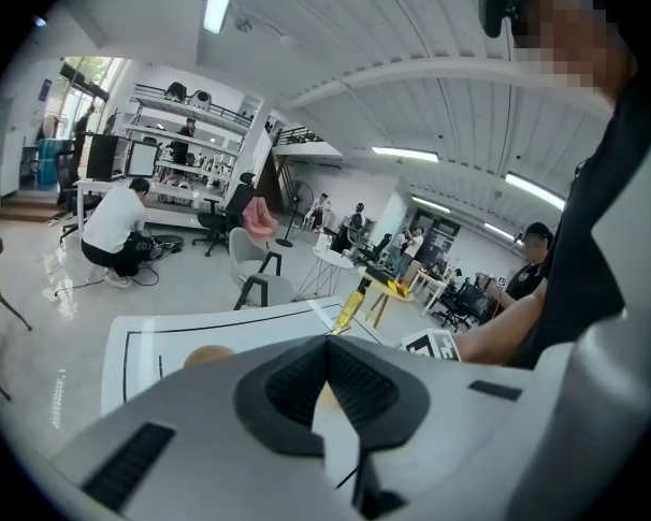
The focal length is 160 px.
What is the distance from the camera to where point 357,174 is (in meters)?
4.58

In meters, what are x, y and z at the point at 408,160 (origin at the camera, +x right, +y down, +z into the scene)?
(1.857, -2.211, 3.032)

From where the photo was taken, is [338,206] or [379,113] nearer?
[379,113]

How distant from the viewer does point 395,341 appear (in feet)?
6.38

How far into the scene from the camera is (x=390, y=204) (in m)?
4.30

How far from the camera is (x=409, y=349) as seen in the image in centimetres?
24.2

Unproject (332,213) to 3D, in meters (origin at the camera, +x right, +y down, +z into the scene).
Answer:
(0.226, -1.519, 5.074)

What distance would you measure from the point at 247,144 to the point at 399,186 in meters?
3.94

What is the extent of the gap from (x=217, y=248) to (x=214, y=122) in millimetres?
2057

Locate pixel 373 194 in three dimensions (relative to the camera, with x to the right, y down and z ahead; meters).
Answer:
(1.392, -1.901, 4.416)

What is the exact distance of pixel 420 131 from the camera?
6.356 ft

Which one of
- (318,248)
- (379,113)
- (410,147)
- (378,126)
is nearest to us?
(318,248)

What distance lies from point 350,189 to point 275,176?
294.8 cm

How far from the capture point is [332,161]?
194.55 inches

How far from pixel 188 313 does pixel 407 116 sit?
3553 millimetres

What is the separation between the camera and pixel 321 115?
8.624 feet

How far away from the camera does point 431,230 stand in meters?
4.70

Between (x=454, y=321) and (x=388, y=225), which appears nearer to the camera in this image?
(x=454, y=321)

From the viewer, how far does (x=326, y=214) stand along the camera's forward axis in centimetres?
505.1

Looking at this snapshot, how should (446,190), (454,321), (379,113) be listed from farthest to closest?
(446,190) → (454,321) → (379,113)

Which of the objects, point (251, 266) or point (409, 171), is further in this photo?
point (409, 171)

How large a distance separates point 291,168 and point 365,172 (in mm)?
3047

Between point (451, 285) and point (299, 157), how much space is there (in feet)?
22.64
